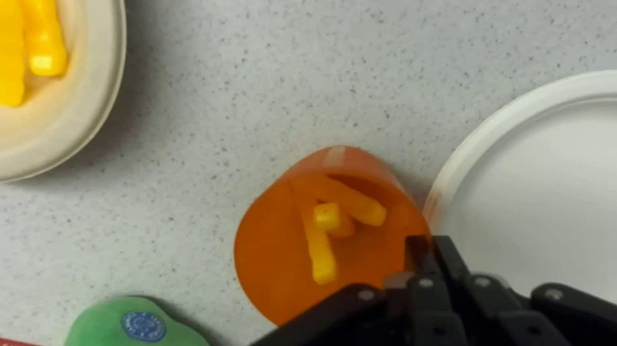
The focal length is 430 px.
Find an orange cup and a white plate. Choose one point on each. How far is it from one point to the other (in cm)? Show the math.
Orange cup: at (271, 258), depth ≈ 18.0 cm
White plate: at (572, 200), depth ≈ 26.0 cm
Offset across the image ≈ 17.0 cm
Depth offset = 26.0 − 18.0 = 8.0 cm
Distance = √(offset across the image² + depth offset²) = √(17.0² + 8.0²) = 18.8 cm
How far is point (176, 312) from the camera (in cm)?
27.2
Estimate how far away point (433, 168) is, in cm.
24.7
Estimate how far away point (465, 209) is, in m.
0.257
